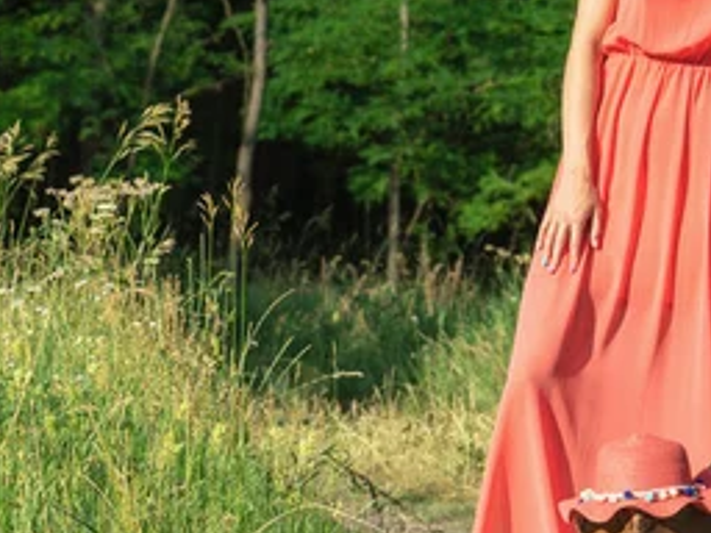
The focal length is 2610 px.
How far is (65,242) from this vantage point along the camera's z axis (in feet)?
24.9

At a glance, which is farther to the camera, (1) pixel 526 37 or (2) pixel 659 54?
(1) pixel 526 37

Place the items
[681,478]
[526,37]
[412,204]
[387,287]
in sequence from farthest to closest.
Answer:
[412,204] > [526,37] > [387,287] > [681,478]

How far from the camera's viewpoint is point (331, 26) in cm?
2365

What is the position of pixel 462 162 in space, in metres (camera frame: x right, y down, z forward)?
(0.97, -0.95, 23.70)

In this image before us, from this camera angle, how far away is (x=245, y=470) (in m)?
6.11

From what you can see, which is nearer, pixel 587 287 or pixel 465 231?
pixel 587 287

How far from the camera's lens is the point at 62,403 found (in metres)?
6.41

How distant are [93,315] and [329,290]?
859 centimetres

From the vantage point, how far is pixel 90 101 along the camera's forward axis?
79.0 ft

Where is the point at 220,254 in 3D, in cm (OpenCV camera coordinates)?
(-143, -13, 2774)

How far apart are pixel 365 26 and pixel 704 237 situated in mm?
17854

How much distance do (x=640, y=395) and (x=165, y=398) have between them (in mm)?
1360

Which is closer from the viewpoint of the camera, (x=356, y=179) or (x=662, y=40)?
(x=662, y=40)

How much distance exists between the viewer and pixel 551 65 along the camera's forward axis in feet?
72.4

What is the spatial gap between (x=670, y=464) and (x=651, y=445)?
57 millimetres

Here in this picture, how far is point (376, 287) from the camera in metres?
16.3

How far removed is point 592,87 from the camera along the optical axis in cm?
580

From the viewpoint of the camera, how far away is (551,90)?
2185cm

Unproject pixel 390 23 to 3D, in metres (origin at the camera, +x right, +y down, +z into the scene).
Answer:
(0.32, -2.21, 23.66)

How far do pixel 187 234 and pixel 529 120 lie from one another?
7.19 meters

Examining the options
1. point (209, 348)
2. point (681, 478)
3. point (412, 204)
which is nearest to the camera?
point (681, 478)

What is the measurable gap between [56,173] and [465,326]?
15701 millimetres
